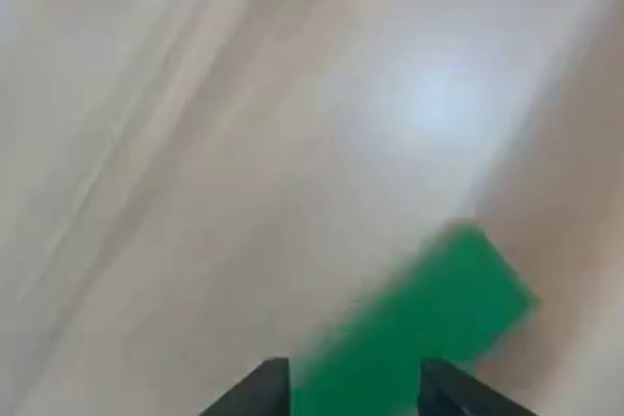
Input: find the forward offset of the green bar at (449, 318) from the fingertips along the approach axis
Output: About 3.4 centimetres, forward only.
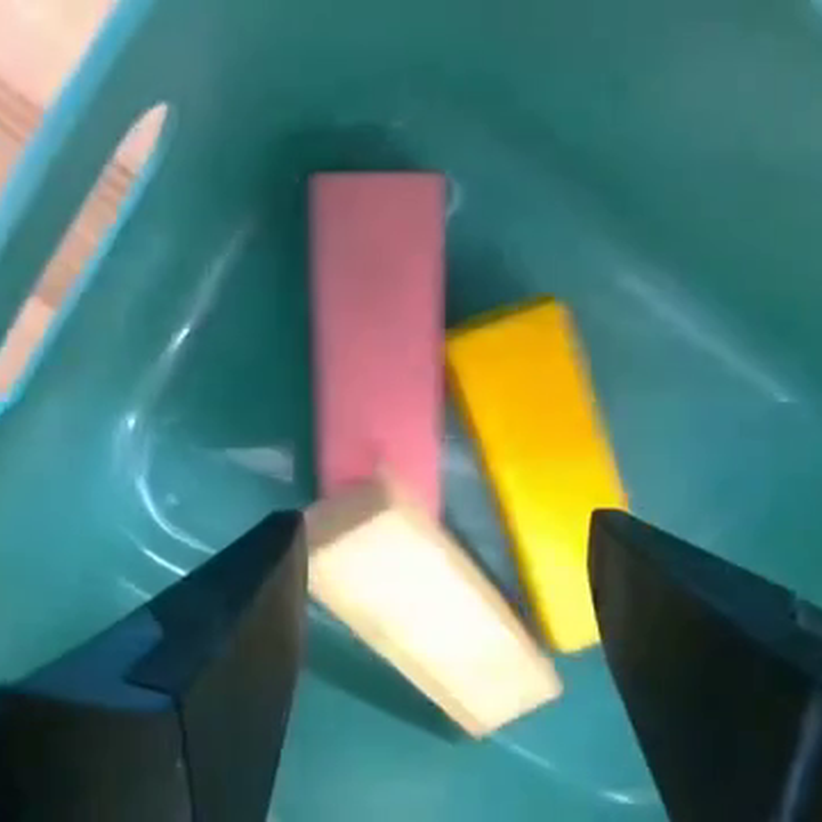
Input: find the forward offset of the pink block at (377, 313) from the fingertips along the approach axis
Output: About 3.3 centimetres, forward only.
